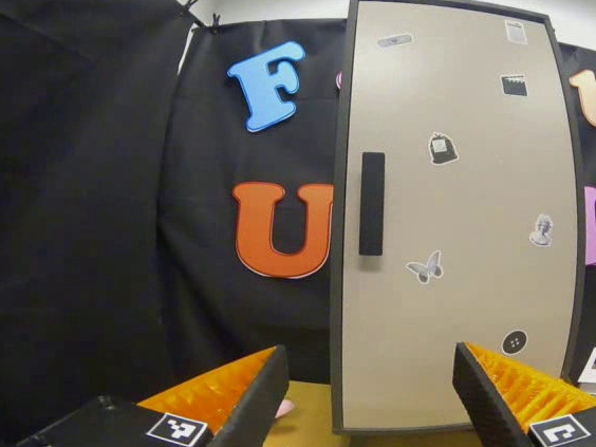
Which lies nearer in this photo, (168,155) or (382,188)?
(382,188)

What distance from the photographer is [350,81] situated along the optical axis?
1.492 feet

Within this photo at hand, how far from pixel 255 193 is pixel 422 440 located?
0.783m

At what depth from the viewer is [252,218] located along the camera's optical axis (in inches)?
36.12

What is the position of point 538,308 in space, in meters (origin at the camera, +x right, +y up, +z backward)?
(0.341, -0.152, -0.390)

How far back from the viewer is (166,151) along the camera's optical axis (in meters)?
0.977

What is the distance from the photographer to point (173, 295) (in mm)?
963

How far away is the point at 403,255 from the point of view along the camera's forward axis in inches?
16.85

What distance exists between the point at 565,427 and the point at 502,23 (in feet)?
2.143

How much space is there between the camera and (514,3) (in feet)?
3.265

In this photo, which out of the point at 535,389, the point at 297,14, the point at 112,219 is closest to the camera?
the point at 535,389

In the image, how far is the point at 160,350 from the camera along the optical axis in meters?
0.931

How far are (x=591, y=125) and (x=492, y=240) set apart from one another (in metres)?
0.837

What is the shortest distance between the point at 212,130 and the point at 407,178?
70.5 cm

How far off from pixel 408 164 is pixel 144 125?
0.879 metres

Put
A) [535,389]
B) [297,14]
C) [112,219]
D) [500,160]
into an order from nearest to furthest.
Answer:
[535,389], [500,160], [112,219], [297,14]

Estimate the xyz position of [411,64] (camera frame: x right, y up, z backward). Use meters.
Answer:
(0.160, 0.274, -0.438)

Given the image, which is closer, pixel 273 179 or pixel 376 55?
pixel 376 55

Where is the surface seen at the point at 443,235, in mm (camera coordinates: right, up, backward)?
(192, -20, -420)

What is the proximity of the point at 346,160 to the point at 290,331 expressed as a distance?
0.639 metres

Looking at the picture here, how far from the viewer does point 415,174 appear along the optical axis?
43.1 cm

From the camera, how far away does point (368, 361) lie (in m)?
0.434

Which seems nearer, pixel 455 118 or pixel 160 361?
pixel 455 118
